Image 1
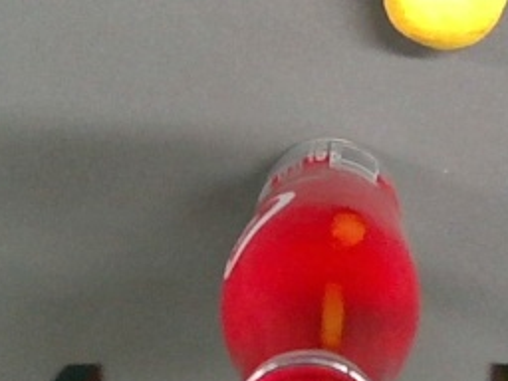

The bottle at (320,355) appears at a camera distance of 13.9 centimetres.
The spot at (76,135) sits 30.3 centimetres from the camera.
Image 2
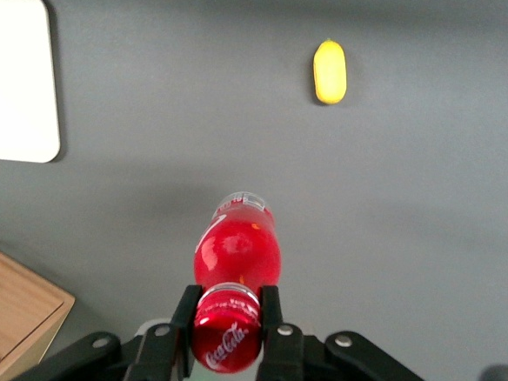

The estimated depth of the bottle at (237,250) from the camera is 16.9 centimetres.
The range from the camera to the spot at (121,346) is 10.7 centimetres.
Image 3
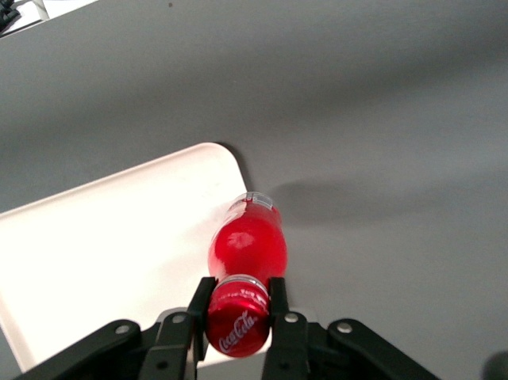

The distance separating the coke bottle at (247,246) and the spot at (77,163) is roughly 30.1 centimetres.
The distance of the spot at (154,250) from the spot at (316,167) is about 22.0 centimetres.
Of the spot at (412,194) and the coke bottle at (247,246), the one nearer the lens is the coke bottle at (247,246).
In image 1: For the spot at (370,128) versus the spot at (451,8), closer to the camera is the spot at (451,8).
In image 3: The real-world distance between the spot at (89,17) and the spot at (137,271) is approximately 30.3 centimetres.
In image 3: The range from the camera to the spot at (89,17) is 34.1 centimetres.
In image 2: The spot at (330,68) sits 46.2 centimetres from the camera.
